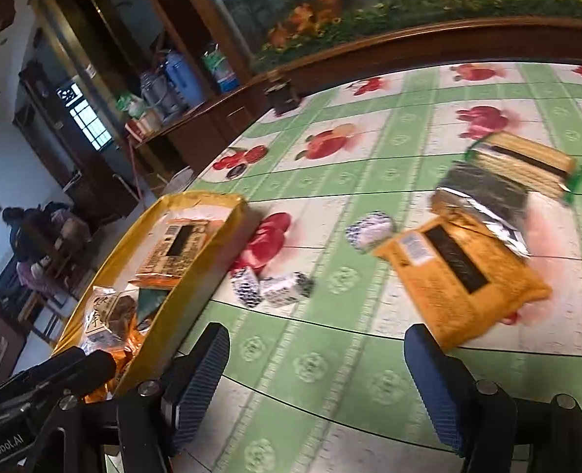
Does the camera see the surface at 178,461 from a shorter distance than the surface at 548,82?

yes

How far would I have to move to get from the surface at 467,130 to the surface at 178,461 in a straight line (cm)? A rough figure will do. Digits only.

41

Which would the camera see as farther away: the surface at 419,423 or the surface at 467,130?

surface at 467,130

Tell me the distance between the surface at 419,423 and the surface at 131,38. I need it in cm. A rough figure will do. Digits only.

255

